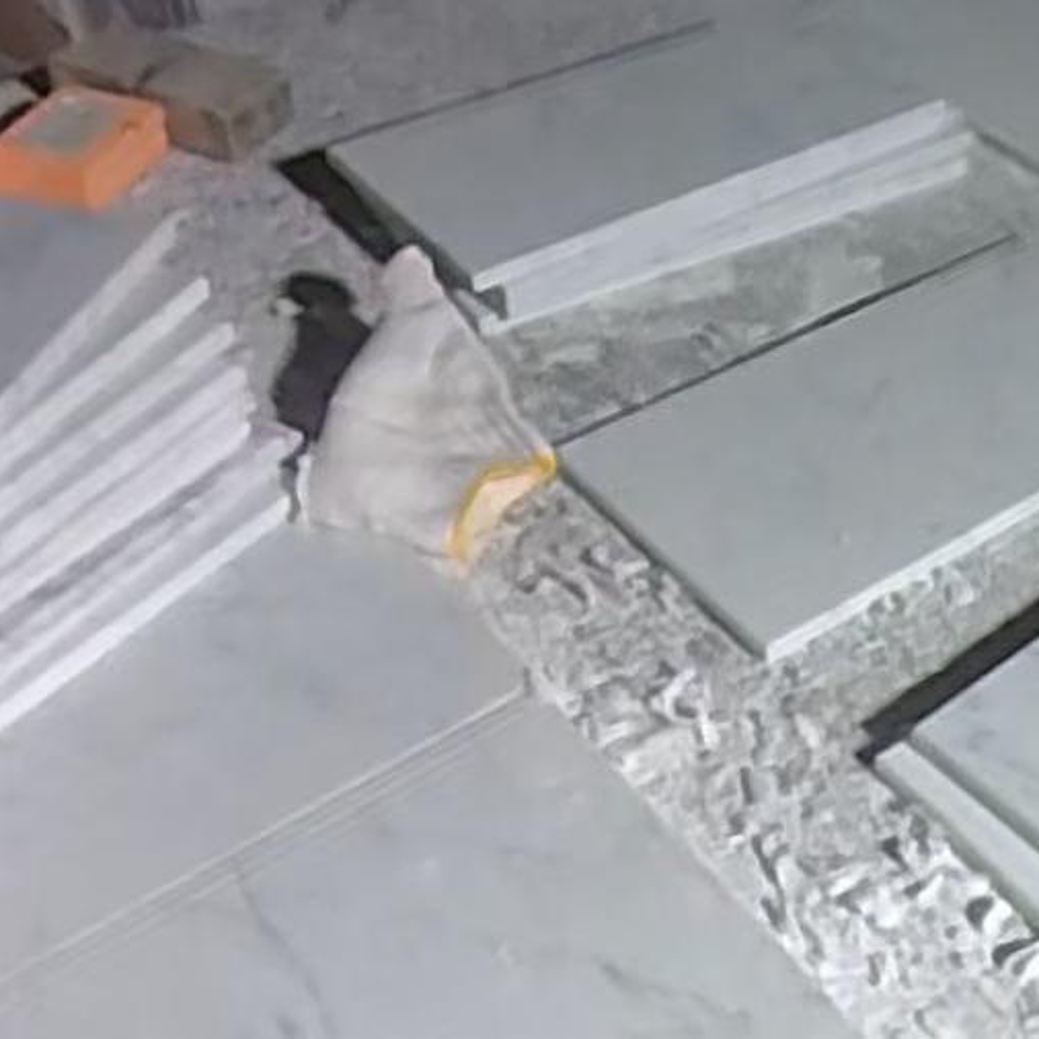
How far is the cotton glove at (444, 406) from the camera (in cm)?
69.7
